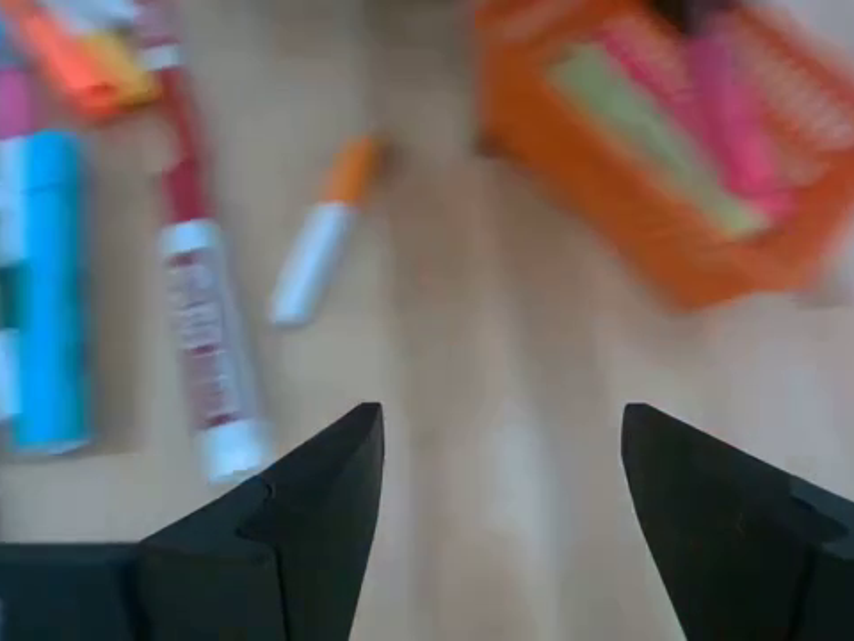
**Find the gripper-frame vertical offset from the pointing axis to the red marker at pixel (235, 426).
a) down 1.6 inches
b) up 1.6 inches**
a) down 1.6 inches

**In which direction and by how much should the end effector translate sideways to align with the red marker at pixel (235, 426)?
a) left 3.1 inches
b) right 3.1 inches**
a) left 3.1 inches

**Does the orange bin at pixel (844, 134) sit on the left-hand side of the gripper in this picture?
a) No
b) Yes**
a) No

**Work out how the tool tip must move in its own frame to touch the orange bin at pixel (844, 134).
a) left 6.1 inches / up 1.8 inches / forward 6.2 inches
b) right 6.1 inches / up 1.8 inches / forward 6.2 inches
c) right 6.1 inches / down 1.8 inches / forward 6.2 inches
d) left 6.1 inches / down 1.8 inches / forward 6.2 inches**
b) right 6.1 inches / up 1.8 inches / forward 6.2 inches

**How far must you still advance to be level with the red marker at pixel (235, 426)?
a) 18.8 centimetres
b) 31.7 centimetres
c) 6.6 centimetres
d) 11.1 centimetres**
c) 6.6 centimetres

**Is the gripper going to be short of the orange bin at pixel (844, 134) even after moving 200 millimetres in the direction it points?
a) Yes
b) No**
b) No

